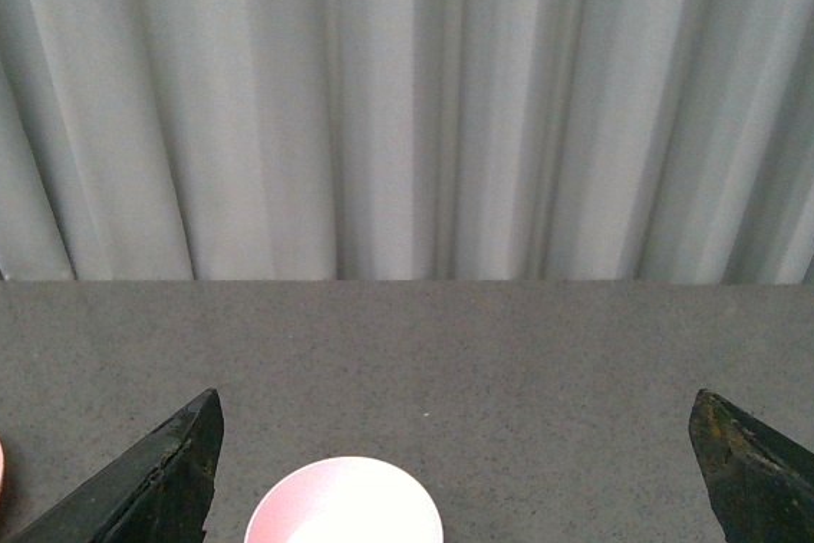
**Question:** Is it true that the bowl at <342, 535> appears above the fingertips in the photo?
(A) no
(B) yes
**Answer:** A

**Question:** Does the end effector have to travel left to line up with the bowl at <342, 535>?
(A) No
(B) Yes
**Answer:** B

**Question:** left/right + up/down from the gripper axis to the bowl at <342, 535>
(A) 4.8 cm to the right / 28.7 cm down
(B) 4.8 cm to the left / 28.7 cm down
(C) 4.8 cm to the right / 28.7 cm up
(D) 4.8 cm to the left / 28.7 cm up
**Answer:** B

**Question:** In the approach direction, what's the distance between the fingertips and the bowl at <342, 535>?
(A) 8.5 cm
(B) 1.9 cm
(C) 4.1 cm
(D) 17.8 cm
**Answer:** D

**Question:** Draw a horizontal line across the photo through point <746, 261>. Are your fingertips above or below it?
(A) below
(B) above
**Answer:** A

